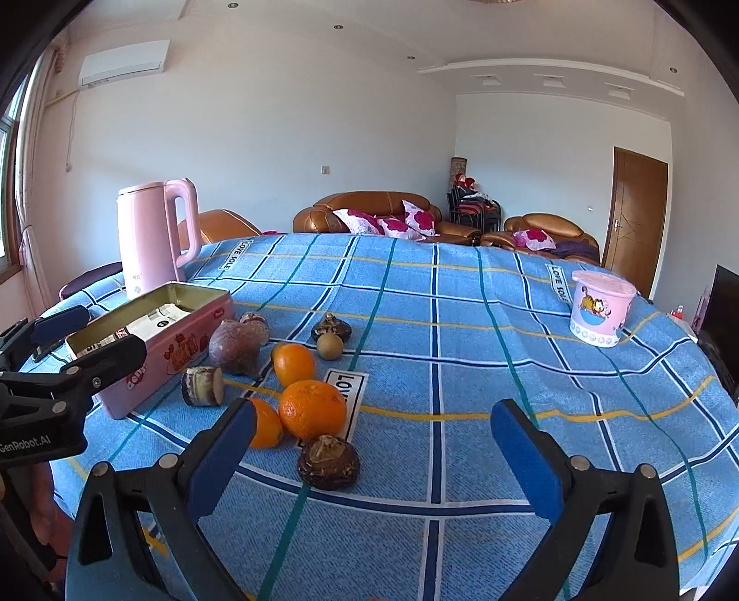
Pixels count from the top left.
Prompt: How far from the camera would you say the surface at (241, 226) is (meters)?
Response: around 1.199 m

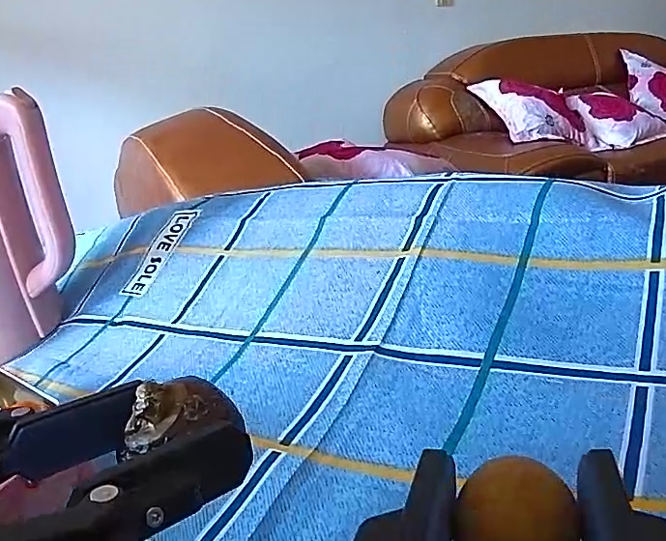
Prompt: How far from the camera would you say the surface at (298, 138) is (meters)?
Response: around 2.538 m

